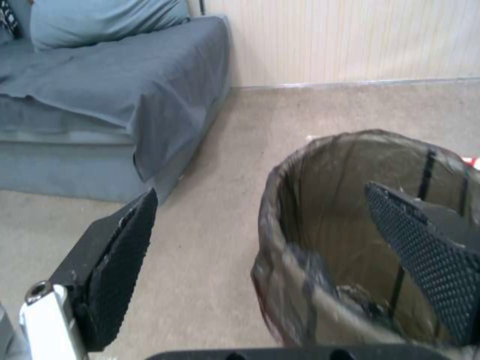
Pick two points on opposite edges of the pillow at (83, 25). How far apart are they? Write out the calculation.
Real size ≈ 59.9 cm
Opposite edges: (30, 25), (173, 25)
Apparent size = 173 - 30 = 143 px
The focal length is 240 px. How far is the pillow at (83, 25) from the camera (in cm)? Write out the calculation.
Depth = focal length · real size / apparent size = 240 · 59.9 / 143 = 100.5 cm
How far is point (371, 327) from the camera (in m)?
0.184
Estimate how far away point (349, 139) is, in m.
0.360
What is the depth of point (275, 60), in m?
1.272
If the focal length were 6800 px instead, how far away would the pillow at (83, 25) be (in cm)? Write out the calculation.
Depth = focal length · real size / apparent size = 6800 · 59.9 / 143 = 2848.4 cm
